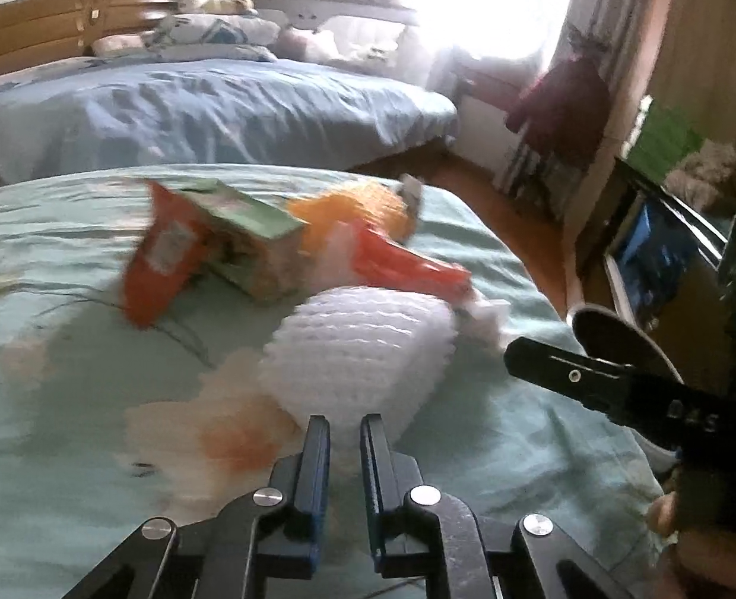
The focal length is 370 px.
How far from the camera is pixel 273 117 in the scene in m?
0.55

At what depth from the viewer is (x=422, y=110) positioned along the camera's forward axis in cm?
115.8

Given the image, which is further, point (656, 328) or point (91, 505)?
point (656, 328)

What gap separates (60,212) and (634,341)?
0.59m

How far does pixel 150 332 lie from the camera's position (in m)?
0.17

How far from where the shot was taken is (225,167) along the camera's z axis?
1.134ft

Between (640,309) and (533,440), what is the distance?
75.3 centimetres

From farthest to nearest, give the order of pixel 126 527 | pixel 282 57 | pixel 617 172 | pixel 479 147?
pixel 479 147
pixel 282 57
pixel 617 172
pixel 126 527

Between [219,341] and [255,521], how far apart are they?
0.13 meters

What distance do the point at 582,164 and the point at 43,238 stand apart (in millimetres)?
2118

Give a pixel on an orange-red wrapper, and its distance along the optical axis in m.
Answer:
[401,264], 0.189 m

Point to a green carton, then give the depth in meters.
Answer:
(244, 240), 0.186 meters

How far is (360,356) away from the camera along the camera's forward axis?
0.13 meters

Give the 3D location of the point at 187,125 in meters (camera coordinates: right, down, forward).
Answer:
(-0.229, -0.233, 0.412)

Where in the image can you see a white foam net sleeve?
[359, 356]

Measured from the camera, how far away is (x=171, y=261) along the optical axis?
0.17 metres

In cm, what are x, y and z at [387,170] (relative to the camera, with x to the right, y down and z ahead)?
(6.1, -39.0, 108.8)

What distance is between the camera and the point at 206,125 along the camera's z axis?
1.432 ft

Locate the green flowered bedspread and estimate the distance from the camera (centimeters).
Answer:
(42, 431), 11.0 centimeters

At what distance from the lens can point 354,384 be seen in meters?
0.13

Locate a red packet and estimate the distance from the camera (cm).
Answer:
[161,264], 16.8 cm

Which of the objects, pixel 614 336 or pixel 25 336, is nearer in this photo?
pixel 25 336

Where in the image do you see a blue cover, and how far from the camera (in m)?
(196,104), 0.436 m
